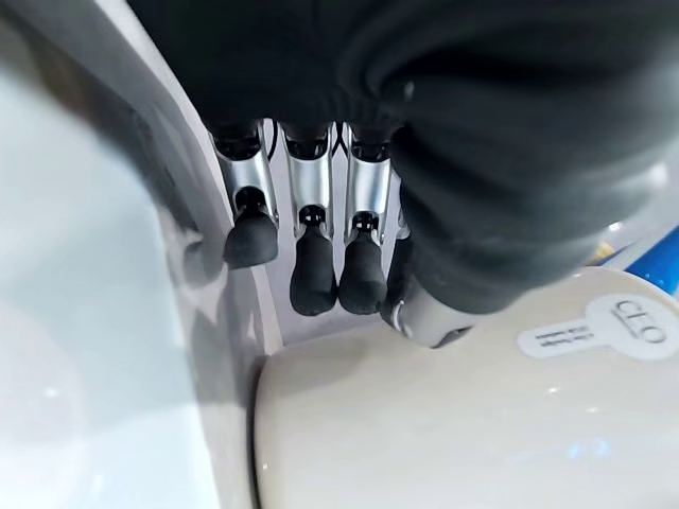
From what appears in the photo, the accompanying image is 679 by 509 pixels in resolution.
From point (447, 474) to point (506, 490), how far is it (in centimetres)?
2.2

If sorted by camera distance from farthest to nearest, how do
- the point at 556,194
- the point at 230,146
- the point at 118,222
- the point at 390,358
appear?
the point at 390,358
the point at 230,146
the point at 118,222
the point at 556,194

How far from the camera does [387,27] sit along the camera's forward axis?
51mm

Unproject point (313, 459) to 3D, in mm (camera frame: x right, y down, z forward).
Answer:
(-14, 77, 137)

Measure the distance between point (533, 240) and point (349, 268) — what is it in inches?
3.30

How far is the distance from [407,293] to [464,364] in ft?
0.210

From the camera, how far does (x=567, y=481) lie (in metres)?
0.122

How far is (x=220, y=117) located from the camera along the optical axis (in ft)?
0.295

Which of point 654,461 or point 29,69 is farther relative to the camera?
point 654,461

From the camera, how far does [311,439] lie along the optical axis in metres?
0.141

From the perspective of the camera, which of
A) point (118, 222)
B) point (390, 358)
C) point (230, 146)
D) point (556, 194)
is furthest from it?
point (390, 358)

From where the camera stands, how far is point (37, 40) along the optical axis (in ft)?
0.213

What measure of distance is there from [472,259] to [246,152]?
0.088 meters

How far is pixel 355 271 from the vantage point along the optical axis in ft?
0.442

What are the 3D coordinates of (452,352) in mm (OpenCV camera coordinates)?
(48, 35, 149)

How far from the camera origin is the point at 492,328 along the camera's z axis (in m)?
0.152

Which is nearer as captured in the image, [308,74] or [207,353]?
[308,74]

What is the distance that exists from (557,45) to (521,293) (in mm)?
49

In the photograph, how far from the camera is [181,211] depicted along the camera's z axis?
0.388 ft

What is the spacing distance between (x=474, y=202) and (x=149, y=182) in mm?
92

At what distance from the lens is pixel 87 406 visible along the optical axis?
64mm

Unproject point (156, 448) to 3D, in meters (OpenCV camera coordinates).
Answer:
(-0.047, 0.043, 0.082)

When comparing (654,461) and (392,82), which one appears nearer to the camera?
(392,82)
